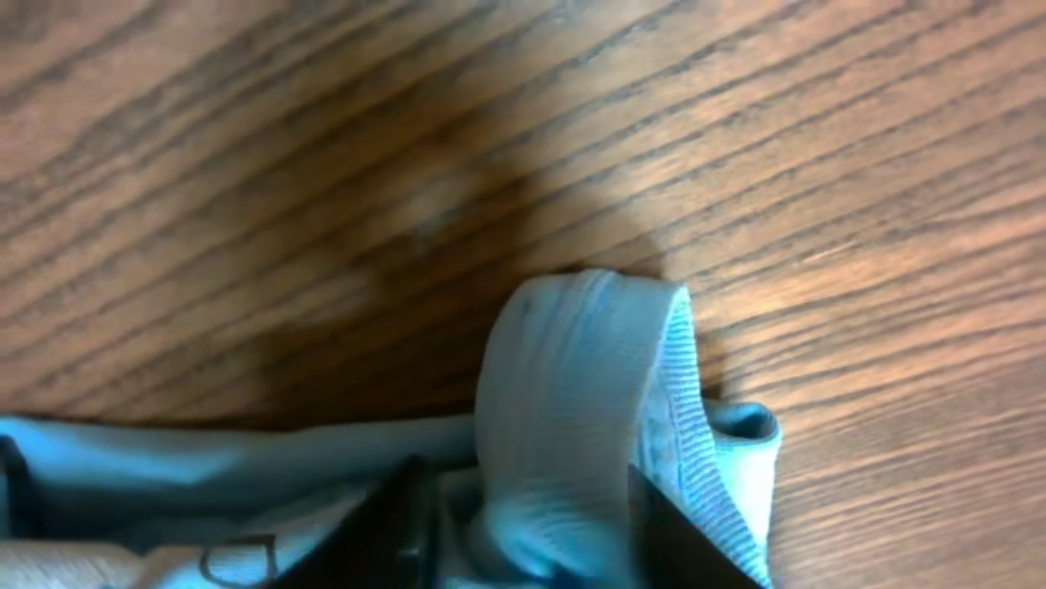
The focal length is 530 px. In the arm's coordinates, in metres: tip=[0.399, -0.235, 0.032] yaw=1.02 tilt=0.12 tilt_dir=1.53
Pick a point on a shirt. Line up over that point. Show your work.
Shirt: at (572, 377)
Going straight down, the gripper lands at: (520, 484)
Offset right in the image ≈ 0.010 m
Offset up in the image ≈ 0.019 m
Image right, in the arm's axes = (cos(yaw), sin(yaw)) = (cos(1.02), sin(1.02)) = (0.523, 0.852)
Image up, in the arm's axes = (-sin(yaw), cos(yaw)) = (-0.852, 0.523)
Move = offset right * image right + offset up * image up = 0.010 * (0.523, 0.852) + 0.019 * (-0.852, 0.523) = (-0.011, 0.018) m
Target = tip + move = (0.399, -0.235) + (-0.011, 0.018) = (0.388, -0.217) m
Length of the move = sqrt((-0.011)^2 + 0.018^2) = 0.021 m
Already lined up (within 0.02 m)? 0.021 >= 0.02, so no
